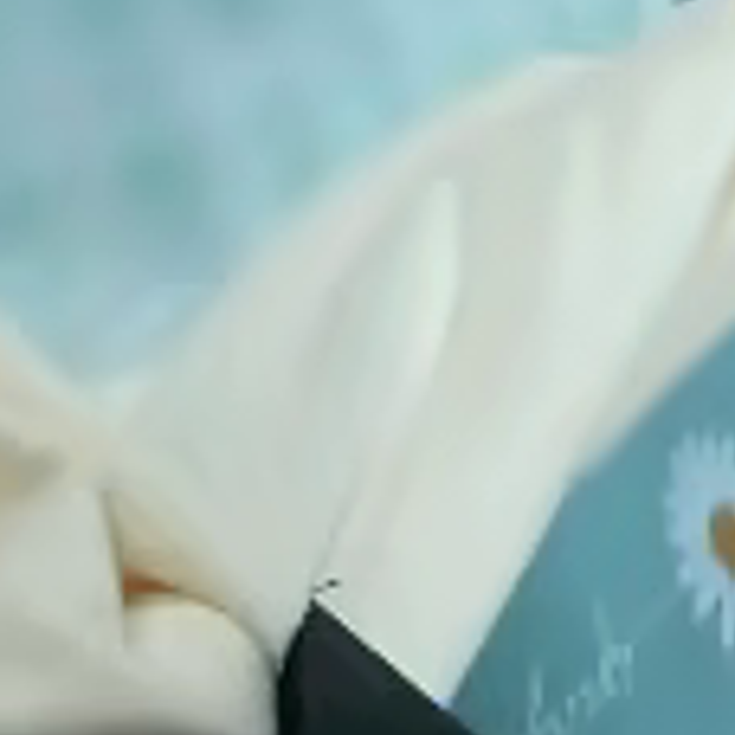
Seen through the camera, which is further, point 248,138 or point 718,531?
point 718,531

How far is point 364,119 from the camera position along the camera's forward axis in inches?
27.32

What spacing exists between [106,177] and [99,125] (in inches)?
0.80

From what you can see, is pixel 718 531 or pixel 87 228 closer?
pixel 87 228

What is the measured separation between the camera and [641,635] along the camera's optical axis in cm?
73.9

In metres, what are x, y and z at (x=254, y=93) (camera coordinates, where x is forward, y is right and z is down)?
(0.648, -0.047, -0.114)

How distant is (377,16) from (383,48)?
0.051ft

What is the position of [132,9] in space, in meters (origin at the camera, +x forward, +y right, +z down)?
(0.608, -0.092, -0.141)

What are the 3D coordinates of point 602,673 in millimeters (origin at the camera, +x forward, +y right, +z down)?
(711, 107, 140)

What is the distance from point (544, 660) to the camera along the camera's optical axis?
68.7cm

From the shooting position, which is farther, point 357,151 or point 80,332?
point 357,151

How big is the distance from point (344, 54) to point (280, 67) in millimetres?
43

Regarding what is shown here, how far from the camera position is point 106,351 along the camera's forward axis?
56.2 centimetres

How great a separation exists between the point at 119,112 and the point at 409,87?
17.6cm

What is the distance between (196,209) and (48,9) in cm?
9.5

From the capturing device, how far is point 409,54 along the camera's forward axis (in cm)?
72.9

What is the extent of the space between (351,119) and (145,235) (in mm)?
140

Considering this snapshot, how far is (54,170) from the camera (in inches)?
22.20

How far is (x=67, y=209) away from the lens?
1.853 ft

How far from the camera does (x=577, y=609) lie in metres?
0.712

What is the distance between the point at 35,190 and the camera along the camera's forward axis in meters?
0.556
